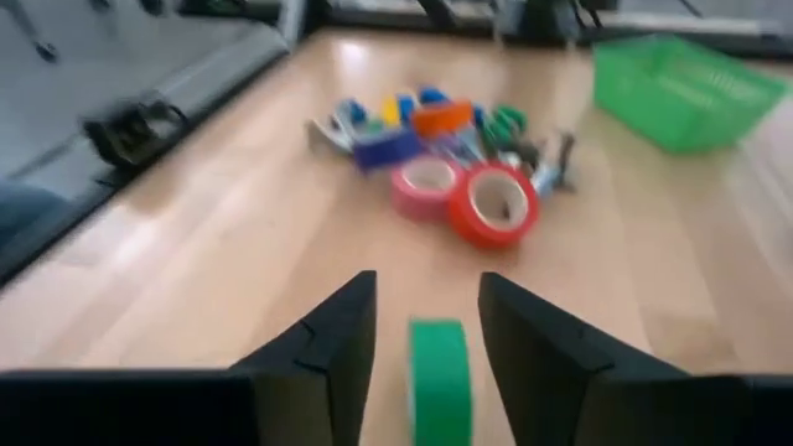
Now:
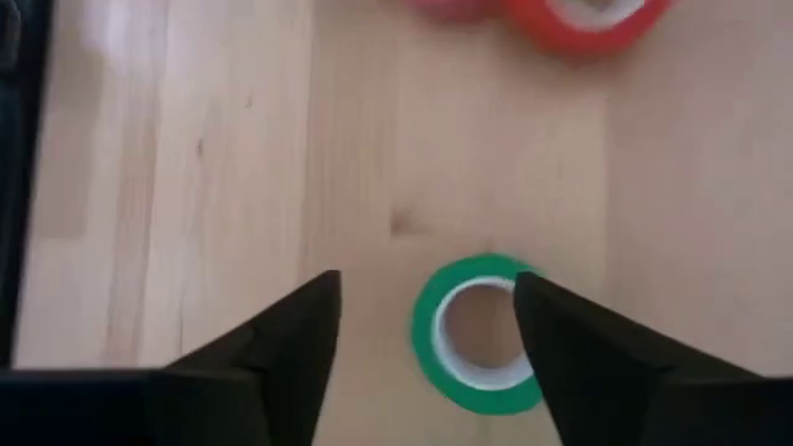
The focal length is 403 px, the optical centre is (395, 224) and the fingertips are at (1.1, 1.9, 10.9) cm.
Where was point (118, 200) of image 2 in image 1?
[144, 251]
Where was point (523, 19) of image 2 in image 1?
[457, 213]
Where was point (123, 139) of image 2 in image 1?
[172, 221]
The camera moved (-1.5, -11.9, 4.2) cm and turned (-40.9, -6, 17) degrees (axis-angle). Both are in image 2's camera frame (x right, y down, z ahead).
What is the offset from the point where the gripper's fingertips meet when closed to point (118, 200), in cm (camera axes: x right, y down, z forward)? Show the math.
Match in image 1: (144, 251)
Lens distortion: small
Corrected for the turn = (144, 251) rotated by (40.9, 6, -17) degrees = (140, 19)
Shift in y = 19 − 200 = -181 px
Pixels from centre = 19 − 224 = -205 px
Depth = (focal length × move down − pixels from centre × move ahead) / shift = (403 × (-11.9) − (-205) × 4.2) / (-181) = (-4795.7 − (-861)) / (-181) = -3934.7 / (-181) = 21.7 cm
Right of the camera = (x − centre x) × depth / focal length = (118 − 395) × 21.7 / 403 = -14.9 cm
Down from the camera = (y − centre y) × depth / focal length = (200 − 224) × 21.7 / 403 = -1.3 cm
Offset = (right, down, depth) − fingertips = (-14.9, -1.3, 21.7) − (1.1, 1.9, 10.9) = (-16.0, -3.2, 10.8) cm
Would closing now pinch that exact spot? no
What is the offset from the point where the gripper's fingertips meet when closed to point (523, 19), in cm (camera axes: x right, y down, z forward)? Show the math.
Match in image 1: (457, 213)
Lens distortion: small
Corrected for the turn = (457, 213) rotated by (40.9, 6, -17) degrees = (470, -184)
Shift in y = -184 − 19 = -203 px
Pixels from centre = -184 − 224 = -408 px
Depth = (focal length × move down − pixels from centre × move ahead) / shift = (403 × (-11.9) − (-408) × 4.2) / (-203) = (-4795.7 − (-1713.6)) / (-203) = -3082.1 / (-203) = 15.2 cm
Right of the camera = (x − centre x) × depth / focal length = (523 − 395) × 15.2 / 403 = 4.8 cm
Down from the camera = (y − centre y) × depth / focal length = (19 − 224) × 15.2 / 403 = -7.7 cm
Offset = (right, down, depth) − fingertips = (4.8, -7.7, 15.2) − (1.1, 1.9, 10.9) = (3.7, -9.6, 4.3) cm
Would closing now pinch that exact spot? no
